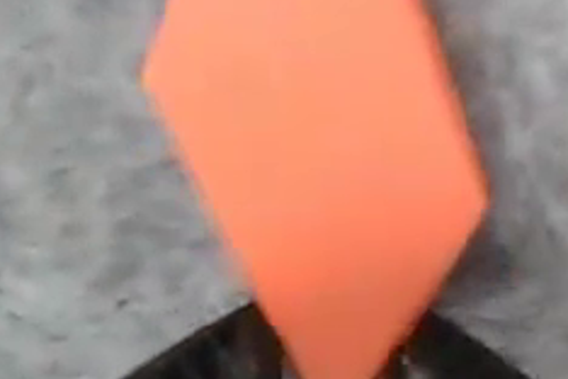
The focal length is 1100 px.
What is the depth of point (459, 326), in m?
0.117
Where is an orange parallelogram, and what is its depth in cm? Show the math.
Location: (314, 146)
Edge pixels: (166, 121), (434, 27)
Size in pixels = sqrt((434 - 166)**2 + (121 - 27)**2) = 284 px
Physical size ~ 2.6 cm
Depth = focal length * physical size / size in pixels = 1100 * 2.6 / 284 = 10.1 cm
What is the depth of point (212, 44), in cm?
9.6
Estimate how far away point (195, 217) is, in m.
0.113
